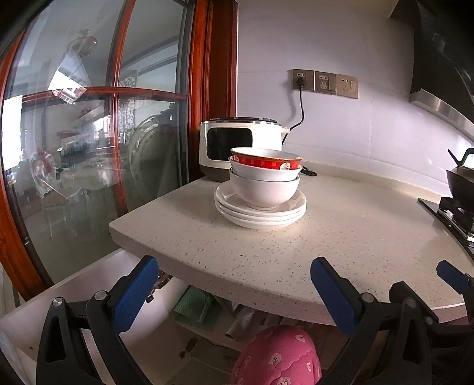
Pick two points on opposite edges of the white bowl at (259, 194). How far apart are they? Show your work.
Real size ≈ 8.8 cm
Opposite edges: (232, 187), (293, 194)
Apparent size = √((293 - 232)² + (194 - 187)²) = 61 px
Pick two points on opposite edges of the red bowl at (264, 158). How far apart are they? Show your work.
Real size ≈ 9.3 cm
Opposite edges: (232, 154), (299, 162)
Apparent size = √((299 - 232)² + (162 - 154)²) = 67 px
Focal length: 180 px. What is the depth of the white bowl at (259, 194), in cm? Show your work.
Depth = focal length · real size / apparent size = 180 · 8.8 / 61 = 26.0 cm
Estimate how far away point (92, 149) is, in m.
0.319
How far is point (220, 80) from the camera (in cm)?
59.6
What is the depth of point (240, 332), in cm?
39.7
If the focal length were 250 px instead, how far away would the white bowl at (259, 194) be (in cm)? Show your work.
Depth = focal length · real size / apparent size = 250 · 8.8 / 61 = 36.1 cm
